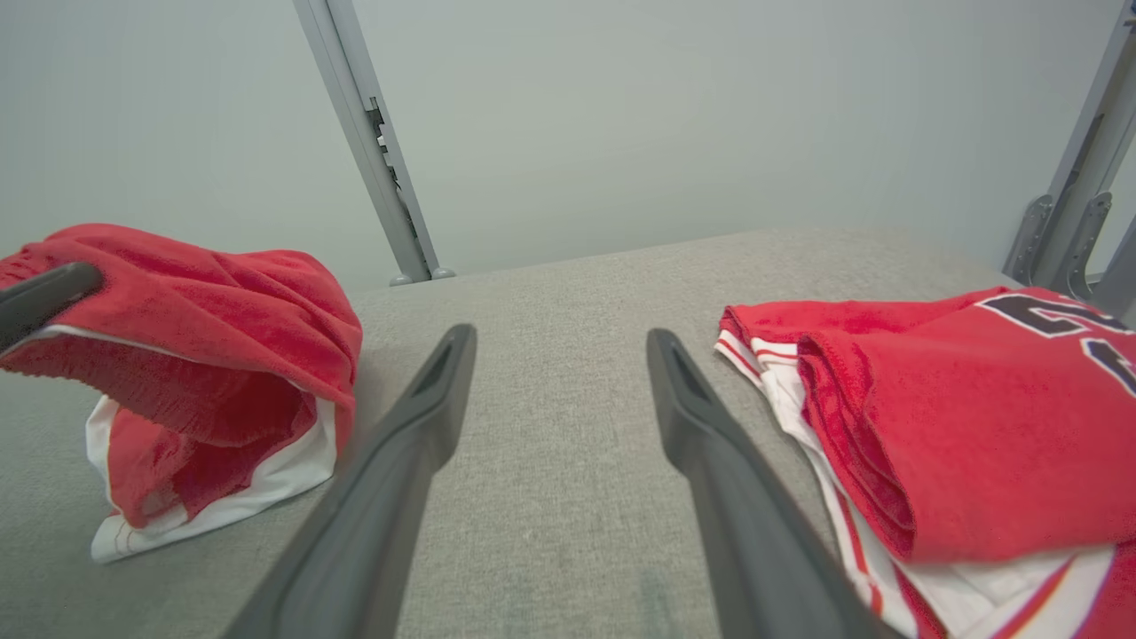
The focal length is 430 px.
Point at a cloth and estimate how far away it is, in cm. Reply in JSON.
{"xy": [215, 335], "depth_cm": 15.9}
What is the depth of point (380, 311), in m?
0.364
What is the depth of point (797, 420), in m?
0.199
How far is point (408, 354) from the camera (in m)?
0.297
